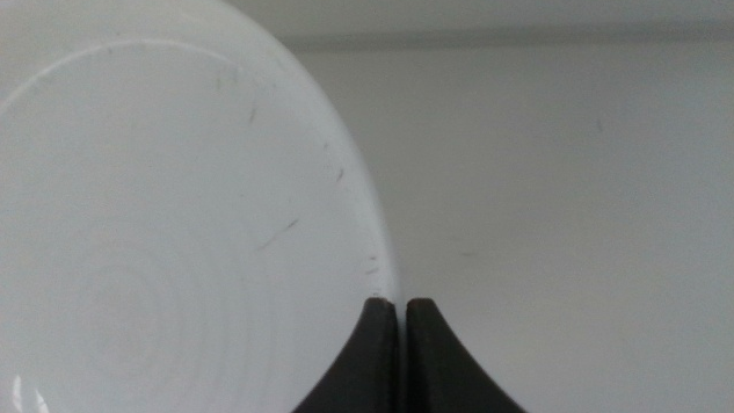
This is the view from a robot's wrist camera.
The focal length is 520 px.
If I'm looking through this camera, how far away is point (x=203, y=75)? Its depth is about 0.146 m.
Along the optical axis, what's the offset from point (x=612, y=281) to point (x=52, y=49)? Estimated -0.046 m.
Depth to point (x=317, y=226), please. Point (x=317, y=226) sits about 0.141 m away.
